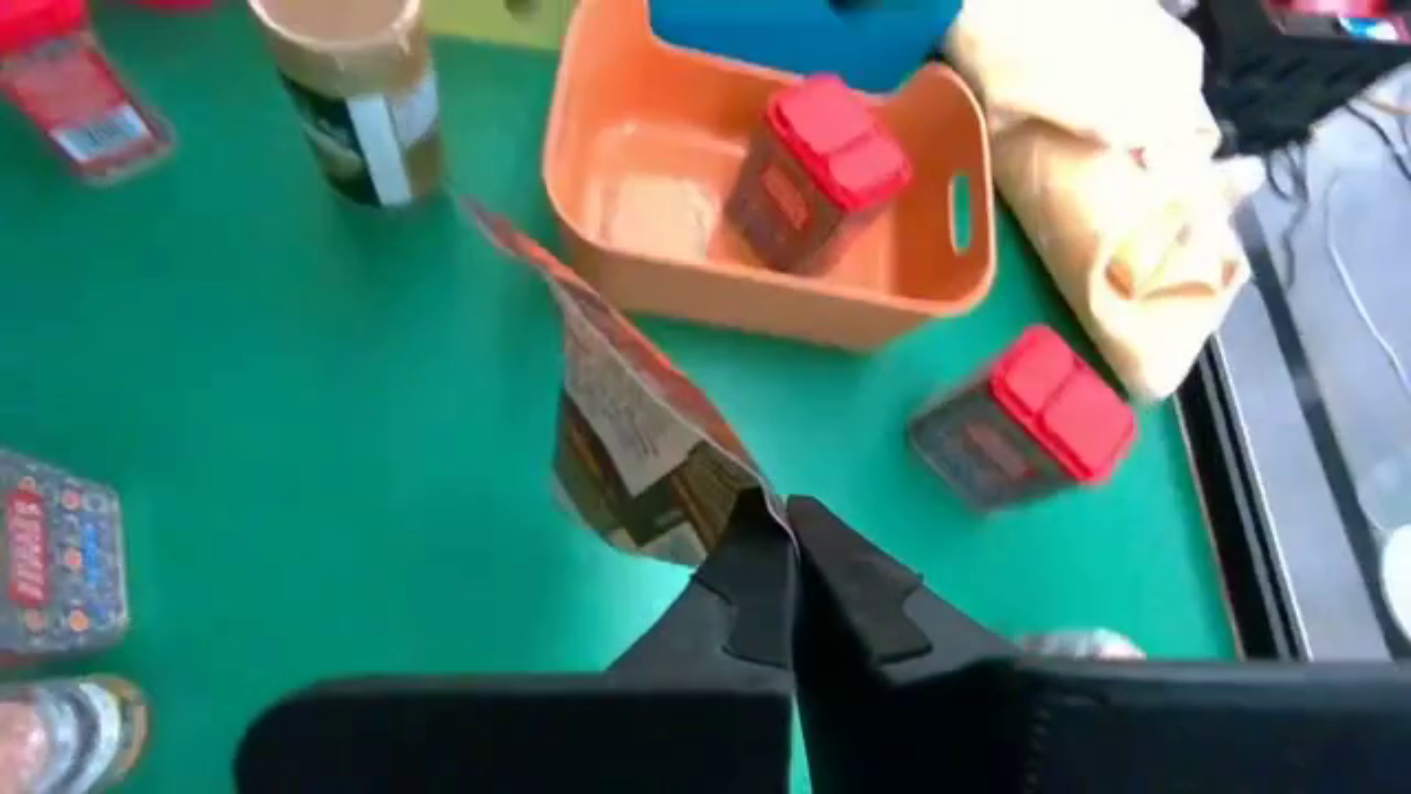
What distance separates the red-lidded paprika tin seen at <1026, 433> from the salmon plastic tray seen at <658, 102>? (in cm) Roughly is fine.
26 cm.

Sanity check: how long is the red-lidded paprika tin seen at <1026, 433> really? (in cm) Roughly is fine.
9 cm.

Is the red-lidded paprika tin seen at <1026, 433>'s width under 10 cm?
Yes.

